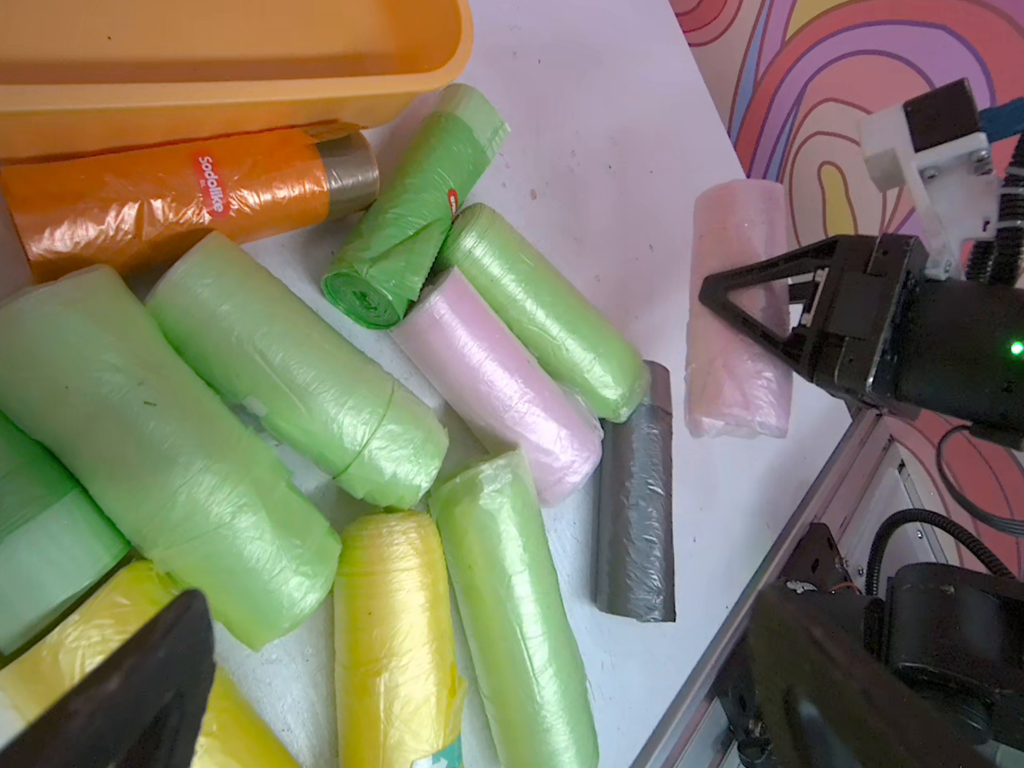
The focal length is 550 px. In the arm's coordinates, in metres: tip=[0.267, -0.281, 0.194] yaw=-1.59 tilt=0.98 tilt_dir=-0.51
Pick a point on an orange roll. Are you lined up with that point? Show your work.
Orange roll: pixel (166, 198)
Spot straight below the gripper: (268, 575)
Error right in the picture ≈ -0.055 m
Error up in the picture ≈ 0.130 m
Picture right, in the arm's axes = (cos(yaw), sin(yaw)) = (cos(-1.59), sin(-1.59)) = (-0.019, -1.000)
Picture up, in the arm's axes = (-sin(yaw), cos(yaw)) = (1.000, -0.019)
Move = error right · picture right + error up · picture up = -0.055 · (-0.019, -1.000) + 0.130 · (1.000, -0.019) = (0.131, 0.053) m
Target = tip + move = (0.267, -0.281) + (0.131, 0.053) = (0.398, -0.228) m
Distance to move = √(0.131² + 0.053²) = 0.141 m
Lined up (within 0.02 m)? 0.141 ≥ 0.02, so no
